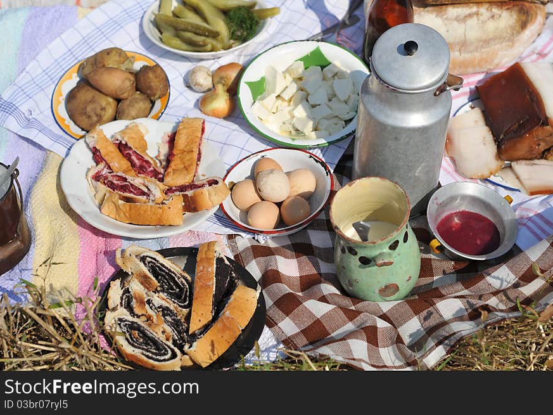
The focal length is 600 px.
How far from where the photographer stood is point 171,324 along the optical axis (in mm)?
1608

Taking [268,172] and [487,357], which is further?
[268,172]

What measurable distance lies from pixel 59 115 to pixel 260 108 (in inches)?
29.4

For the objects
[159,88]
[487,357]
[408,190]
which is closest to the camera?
[487,357]

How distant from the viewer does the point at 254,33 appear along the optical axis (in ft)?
7.93

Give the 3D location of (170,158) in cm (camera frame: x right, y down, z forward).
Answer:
(-36, -17, 200)

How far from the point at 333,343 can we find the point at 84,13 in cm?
188

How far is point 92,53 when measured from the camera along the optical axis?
243 centimetres

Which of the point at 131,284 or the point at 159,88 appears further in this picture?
the point at 159,88

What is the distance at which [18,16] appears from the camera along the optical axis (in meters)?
2.58

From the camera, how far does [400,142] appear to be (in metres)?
1.69

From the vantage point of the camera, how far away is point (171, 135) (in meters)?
2.07

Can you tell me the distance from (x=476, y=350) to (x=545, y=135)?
76 cm

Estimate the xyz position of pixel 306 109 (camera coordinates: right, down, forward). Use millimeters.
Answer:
(104, -344, 2090)

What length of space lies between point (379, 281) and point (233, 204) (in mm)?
539

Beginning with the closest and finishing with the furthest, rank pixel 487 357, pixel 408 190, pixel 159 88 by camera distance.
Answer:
1. pixel 487 357
2. pixel 408 190
3. pixel 159 88

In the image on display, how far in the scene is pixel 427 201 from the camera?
1895mm

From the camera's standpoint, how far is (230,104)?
2.20 m

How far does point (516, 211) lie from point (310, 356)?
819 mm

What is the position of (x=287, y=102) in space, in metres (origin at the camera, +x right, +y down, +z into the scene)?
(0.04, -0.38, 2.15)

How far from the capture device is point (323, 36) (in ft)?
8.05

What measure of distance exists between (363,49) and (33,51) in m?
1.37

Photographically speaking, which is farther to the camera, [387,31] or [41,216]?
[41,216]
